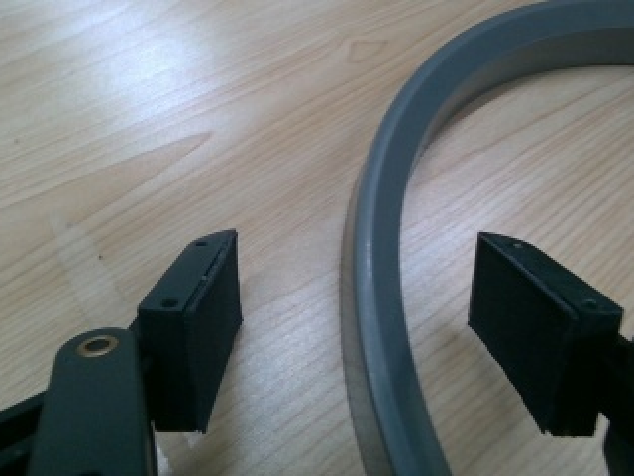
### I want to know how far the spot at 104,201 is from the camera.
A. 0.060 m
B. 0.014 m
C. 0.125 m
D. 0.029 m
C.

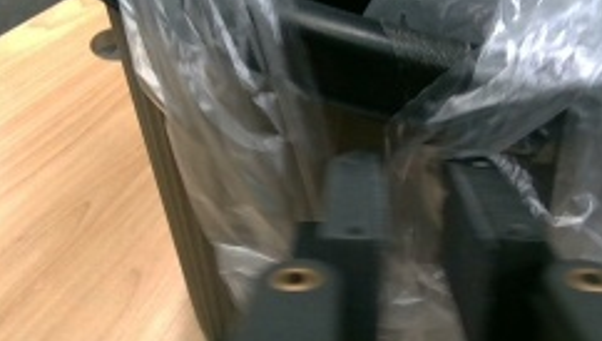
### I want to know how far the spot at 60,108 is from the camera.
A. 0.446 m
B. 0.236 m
A.

